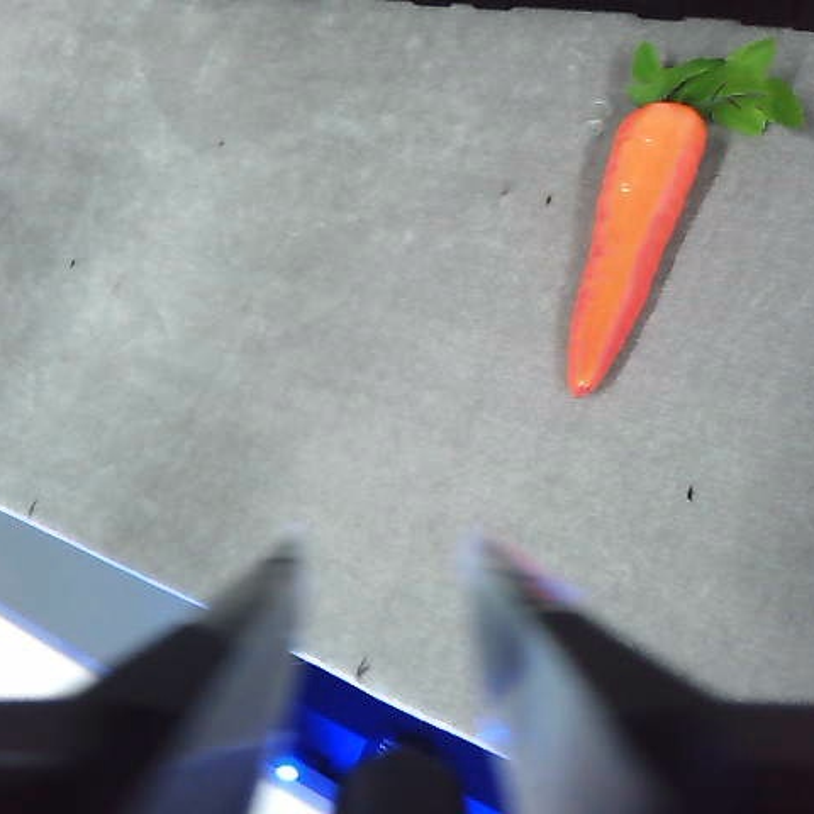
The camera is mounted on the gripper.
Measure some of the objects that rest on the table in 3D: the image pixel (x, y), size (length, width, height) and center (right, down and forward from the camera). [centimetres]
1. orange toy carrot: [652, 168]; [17.1, 7.5, 4.0]; [12.3, -8.5, 35.0] cm

